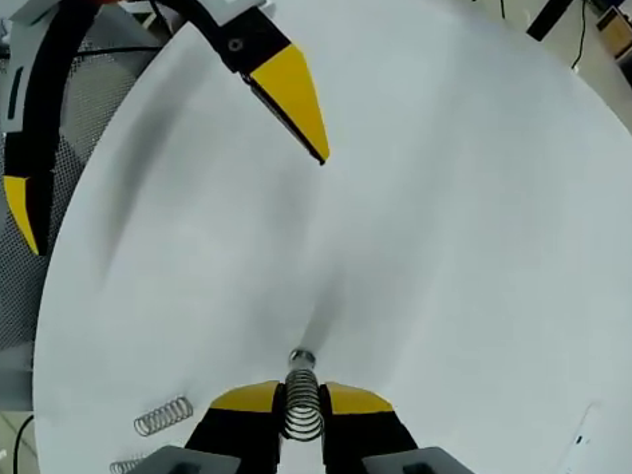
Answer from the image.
closer to camera: the point at (60, 180) or the point at (289, 465)?
Answer:
Looks like the point at (289, 465).
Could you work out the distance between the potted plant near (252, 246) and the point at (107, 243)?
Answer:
This photo doesn't show any potted plant.
Could you estimate how far the spring near (300, 411) is from the camera?
Answer:
Looks like 9.3 cm.
From this vantage point, how far off is the point at (268, 221)?
Answer:
Its depth is about 18.0 cm.
